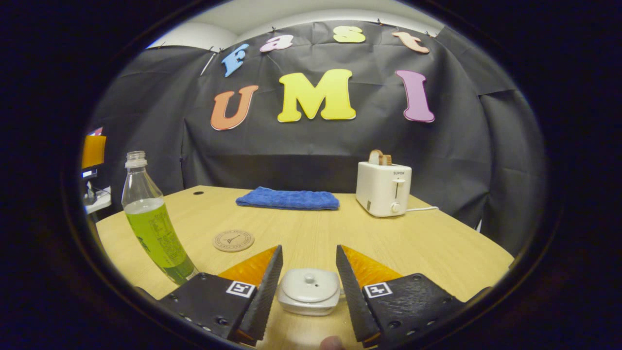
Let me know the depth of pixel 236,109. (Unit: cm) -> 69.3 cm or so.
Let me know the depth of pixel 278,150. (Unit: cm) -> 66.6 cm or so.
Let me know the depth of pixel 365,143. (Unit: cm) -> 59.1 cm or so.
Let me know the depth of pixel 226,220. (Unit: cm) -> 35.9 cm or so.
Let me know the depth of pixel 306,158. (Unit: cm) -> 64.6 cm or so.
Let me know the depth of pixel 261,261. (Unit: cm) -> 10.3 cm or so.
